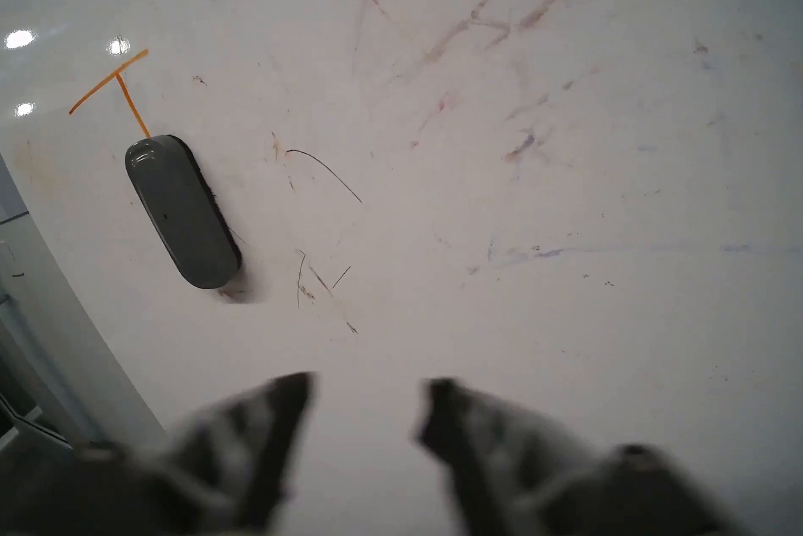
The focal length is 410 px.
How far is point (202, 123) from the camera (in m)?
0.282
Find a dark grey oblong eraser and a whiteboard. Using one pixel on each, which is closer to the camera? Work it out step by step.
Dark grey oblong eraser: at (174, 192), depth ≈ 29.3 cm
Whiteboard: at (593, 110), depth ≈ 18.8 cm
Depths: 18.8 < 29.3
Closer: whiteboard
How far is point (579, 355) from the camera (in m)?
0.260
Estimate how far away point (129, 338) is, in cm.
48.6
